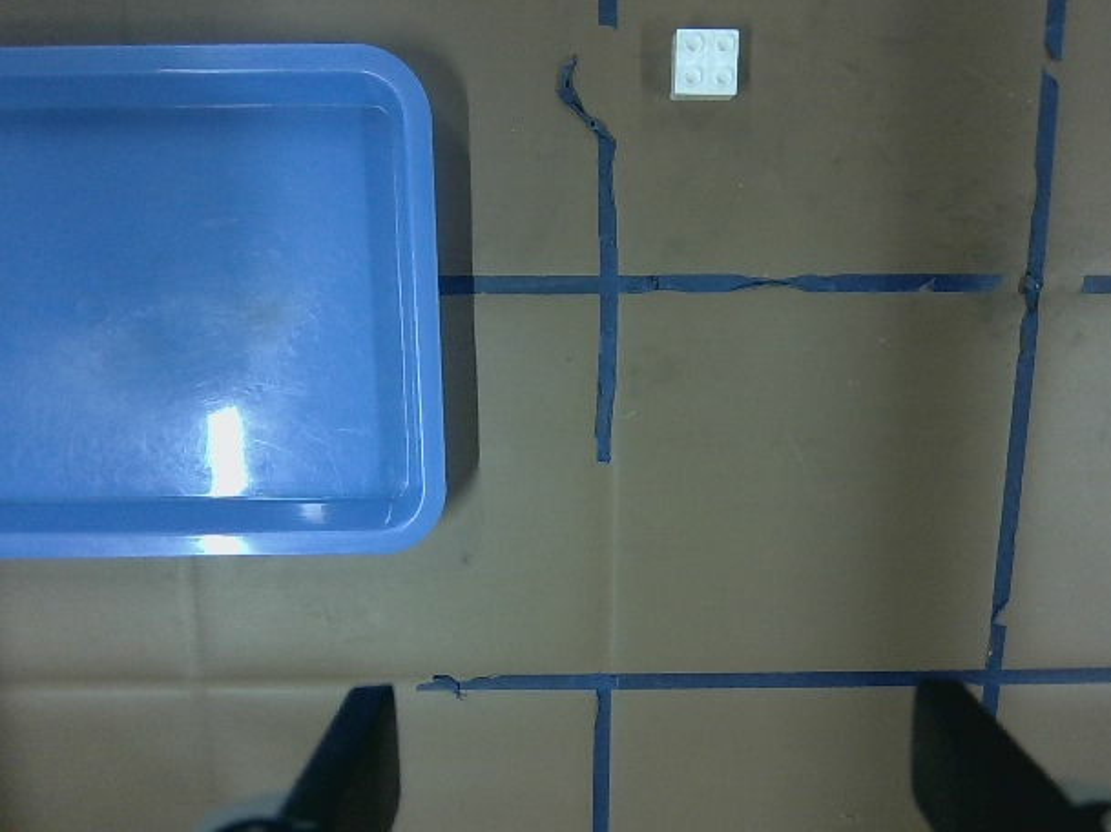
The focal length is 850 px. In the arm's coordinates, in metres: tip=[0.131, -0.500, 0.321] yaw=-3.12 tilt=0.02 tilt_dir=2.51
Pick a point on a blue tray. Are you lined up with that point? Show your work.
Blue tray: pixel (221, 376)
Spot straight below the gripper: (600, 425)
Error right in the image ≈ -0.211 m
Error up in the image ≈ 0.035 m
Image right, in the arm's axes = (cos(yaw), sin(yaw)) = (cos(-3.12), sin(-3.12)) = (-1.000, -0.022)
Image up, in the arm's axes = (-sin(yaw), cos(yaw)) = (0.022, -1.000)
Move = error right * image right + error up * image up = -0.211 * (-1.000, -0.022) + 0.035 * (0.022, -1.000) = (0.212, -0.030) m
New position = tip + move = (0.131, -0.500) + (0.212, -0.030) = (0.343, -0.530) m
Length of the move = sqrt(0.212^2 + (-0.030)^2) = 0.214 m
Lined up (within 0.02 m)? 0.214 >= 0.02, so no
